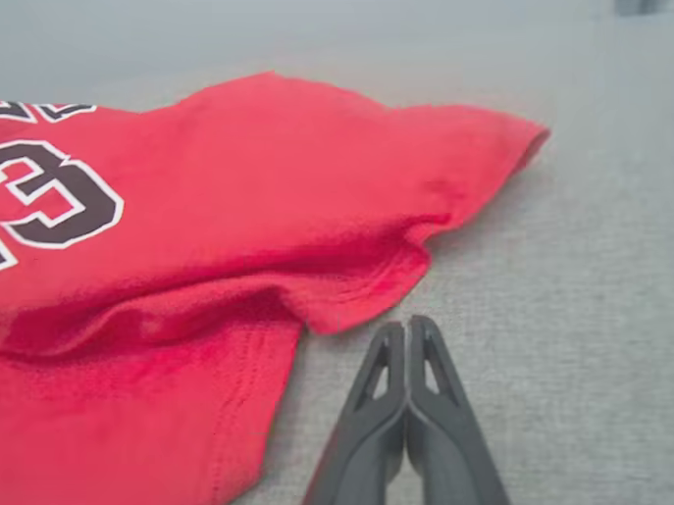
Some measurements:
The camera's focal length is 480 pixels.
what is distance of point (173, 165) to the camera
Answer: 9.3 in.
what is distance of point (603, 201) to the camera
Answer: 7.8 in.
what is distance of point (405, 500) to the camera
Answer: 5.5 in.
what is distance of point (423, 22) to the camera
Answer: 24.3 in.
what is distance of point (25, 163) to the camera
Answer: 9.0 in.
what is distance of point (438, 123) to the camera
Answer: 8.6 in.
